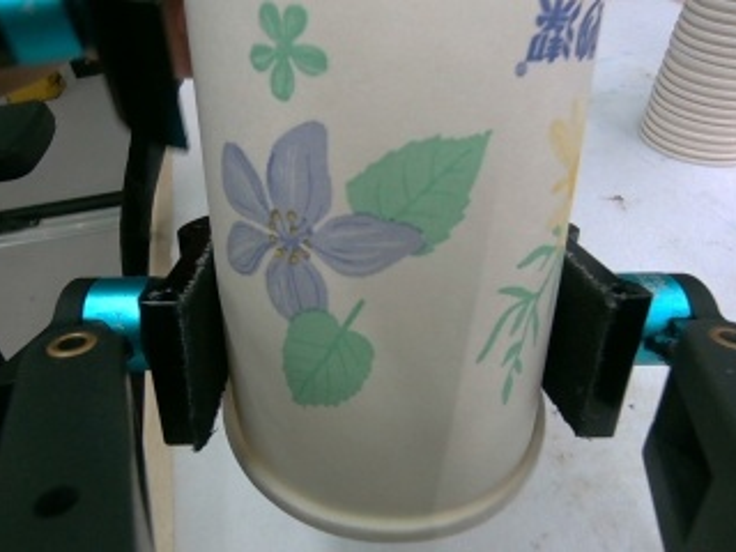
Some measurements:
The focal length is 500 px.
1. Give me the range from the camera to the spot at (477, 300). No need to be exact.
Maybe 7 centimeters.
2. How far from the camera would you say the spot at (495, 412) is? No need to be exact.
Roughly 8 centimeters from the viewpoint.
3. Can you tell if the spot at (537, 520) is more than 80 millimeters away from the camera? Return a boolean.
true
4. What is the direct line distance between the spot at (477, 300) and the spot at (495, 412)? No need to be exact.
Roughly 2 centimeters.
